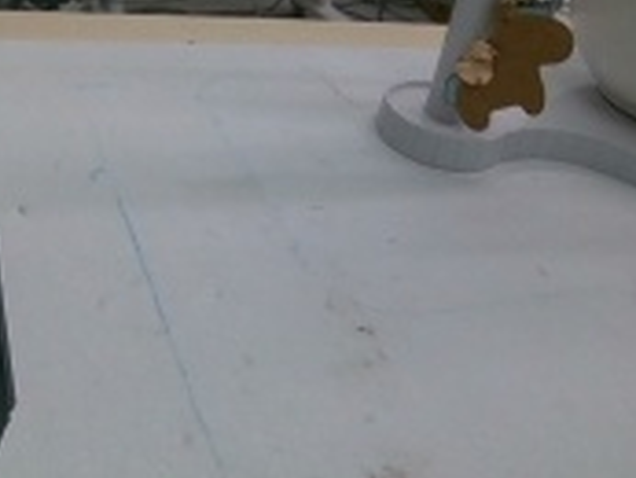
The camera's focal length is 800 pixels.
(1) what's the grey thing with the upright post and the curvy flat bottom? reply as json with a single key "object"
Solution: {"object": "stand"}
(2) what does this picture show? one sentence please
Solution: a scuffed white tabletop with a blue line drawn on it, and a grey stand with a brown gingerbread-shaped charm hanging by its post near the top right.
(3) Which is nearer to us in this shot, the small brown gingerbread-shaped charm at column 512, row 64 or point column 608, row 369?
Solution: Point column 608, row 369.
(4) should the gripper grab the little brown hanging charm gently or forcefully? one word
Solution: gently
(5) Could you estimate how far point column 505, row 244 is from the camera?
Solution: 310 millimeters.
